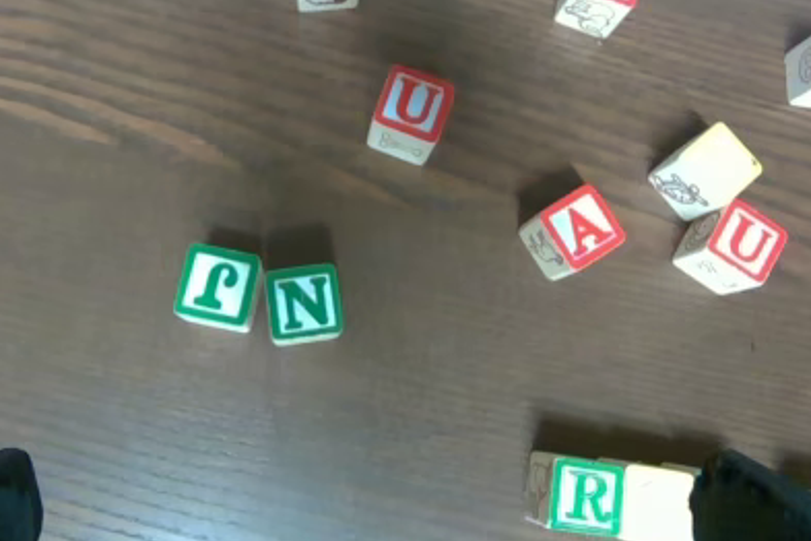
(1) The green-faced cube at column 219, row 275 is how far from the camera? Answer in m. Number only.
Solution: 0.27
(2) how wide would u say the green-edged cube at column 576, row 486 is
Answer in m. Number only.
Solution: 0.04
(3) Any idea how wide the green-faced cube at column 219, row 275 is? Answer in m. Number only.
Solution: 0.03
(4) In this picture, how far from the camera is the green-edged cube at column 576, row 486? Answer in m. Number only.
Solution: 0.27
